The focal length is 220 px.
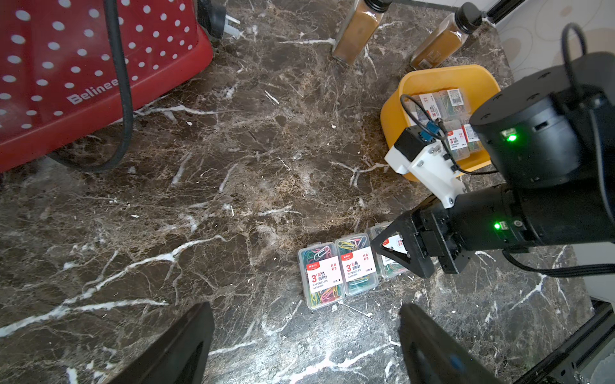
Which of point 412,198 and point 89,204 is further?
point 412,198

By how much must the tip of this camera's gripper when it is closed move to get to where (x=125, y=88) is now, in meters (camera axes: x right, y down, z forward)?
(-0.132, -0.122, 0.063)

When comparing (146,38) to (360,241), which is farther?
(360,241)

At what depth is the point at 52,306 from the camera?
208 mm

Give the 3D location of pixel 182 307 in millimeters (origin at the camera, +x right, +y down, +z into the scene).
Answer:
(-137, 121, 241)

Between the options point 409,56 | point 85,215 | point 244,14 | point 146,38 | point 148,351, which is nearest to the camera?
point 148,351

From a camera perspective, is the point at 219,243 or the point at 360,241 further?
the point at 360,241

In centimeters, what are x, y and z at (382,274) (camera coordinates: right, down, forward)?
(10.9, 10.8, 30.0)

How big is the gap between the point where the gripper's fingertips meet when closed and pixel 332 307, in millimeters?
226

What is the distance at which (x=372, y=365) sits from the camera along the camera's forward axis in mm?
298

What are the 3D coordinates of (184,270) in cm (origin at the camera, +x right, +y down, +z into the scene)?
(-13.9, 8.5, 24.7)

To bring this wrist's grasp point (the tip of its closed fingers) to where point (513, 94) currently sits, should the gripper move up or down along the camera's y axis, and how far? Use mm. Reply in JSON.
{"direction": "up", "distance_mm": 117}

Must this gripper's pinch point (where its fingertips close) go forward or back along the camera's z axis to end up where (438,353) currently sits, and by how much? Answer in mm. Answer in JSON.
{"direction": "back", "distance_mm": 27}

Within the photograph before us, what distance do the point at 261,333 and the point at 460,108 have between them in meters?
0.491

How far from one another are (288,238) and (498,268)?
0.414 metres

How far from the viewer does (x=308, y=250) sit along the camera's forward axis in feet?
0.912

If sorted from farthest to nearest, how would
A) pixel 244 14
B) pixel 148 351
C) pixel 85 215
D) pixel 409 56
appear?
pixel 409 56 → pixel 244 14 → pixel 85 215 → pixel 148 351

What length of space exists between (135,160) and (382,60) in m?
0.428

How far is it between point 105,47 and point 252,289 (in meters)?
0.265

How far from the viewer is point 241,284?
0.264 metres

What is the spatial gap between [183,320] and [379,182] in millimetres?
328

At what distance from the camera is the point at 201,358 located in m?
0.086

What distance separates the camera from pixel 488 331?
37.2 centimetres

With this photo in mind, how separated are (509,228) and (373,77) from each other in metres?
0.308

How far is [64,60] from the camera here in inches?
6.63

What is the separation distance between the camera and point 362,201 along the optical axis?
1.110ft

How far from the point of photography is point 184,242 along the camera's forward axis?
25.2 centimetres
